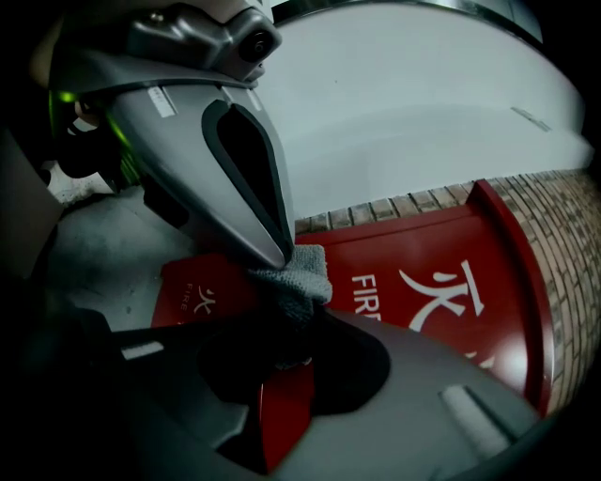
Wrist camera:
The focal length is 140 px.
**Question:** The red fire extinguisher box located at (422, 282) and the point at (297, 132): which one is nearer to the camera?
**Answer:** the red fire extinguisher box located at (422, 282)

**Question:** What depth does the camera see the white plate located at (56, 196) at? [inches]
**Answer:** I can't tell, because I don't see any white plate.

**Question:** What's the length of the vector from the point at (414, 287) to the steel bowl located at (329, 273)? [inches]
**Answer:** This photo doesn't show any steel bowl.

